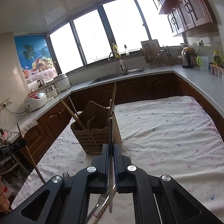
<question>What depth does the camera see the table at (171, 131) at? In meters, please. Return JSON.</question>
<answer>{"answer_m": 0.39}</answer>
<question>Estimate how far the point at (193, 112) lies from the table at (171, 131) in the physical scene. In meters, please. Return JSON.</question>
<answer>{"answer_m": 0.18}</answer>
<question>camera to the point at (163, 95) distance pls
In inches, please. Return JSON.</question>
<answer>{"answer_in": 51}</answer>
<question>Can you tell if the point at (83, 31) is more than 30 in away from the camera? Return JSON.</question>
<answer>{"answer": true}</answer>
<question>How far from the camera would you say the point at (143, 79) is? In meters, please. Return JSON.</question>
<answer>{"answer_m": 1.27}</answer>
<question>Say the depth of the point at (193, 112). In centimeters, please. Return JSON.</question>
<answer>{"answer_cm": 44}</answer>
